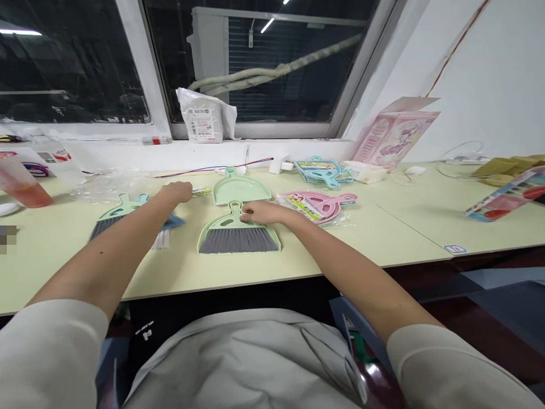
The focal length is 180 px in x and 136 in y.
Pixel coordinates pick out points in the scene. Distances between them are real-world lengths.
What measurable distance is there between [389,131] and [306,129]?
31.8 cm

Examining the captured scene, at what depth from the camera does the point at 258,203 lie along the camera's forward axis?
407mm

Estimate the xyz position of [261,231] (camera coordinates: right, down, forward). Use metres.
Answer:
(-0.029, 0.083, 0.423)

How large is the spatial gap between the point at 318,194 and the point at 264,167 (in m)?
0.353

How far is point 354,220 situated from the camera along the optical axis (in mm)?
552

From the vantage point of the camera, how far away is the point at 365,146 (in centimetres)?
83.7

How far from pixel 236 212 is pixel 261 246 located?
0.137m

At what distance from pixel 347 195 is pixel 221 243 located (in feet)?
1.279

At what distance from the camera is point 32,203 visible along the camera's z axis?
1.263 feet

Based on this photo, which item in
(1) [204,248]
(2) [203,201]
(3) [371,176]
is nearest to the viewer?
(1) [204,248]

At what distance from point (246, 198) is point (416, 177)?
0.797m

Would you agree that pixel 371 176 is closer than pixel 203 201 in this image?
No

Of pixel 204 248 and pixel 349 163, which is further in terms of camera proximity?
pixel 349 163

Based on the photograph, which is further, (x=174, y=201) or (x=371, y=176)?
(x=371, y=176)

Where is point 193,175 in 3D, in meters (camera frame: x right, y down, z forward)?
(-0.319, -0.155, 0.679)

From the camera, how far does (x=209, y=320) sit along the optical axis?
333mm

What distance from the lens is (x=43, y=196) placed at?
0.407 metres

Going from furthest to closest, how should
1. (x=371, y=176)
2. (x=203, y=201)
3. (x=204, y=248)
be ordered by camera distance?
(x=371, y=176) → (x=203, y=201) → (x=204, y=248)

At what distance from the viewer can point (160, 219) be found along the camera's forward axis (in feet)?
0.996

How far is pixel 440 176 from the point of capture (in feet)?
3.179

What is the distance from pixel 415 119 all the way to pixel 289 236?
720mm

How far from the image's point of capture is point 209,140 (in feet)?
2.136

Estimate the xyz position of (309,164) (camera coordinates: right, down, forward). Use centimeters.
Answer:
(13.5, -20.6, 73.9)
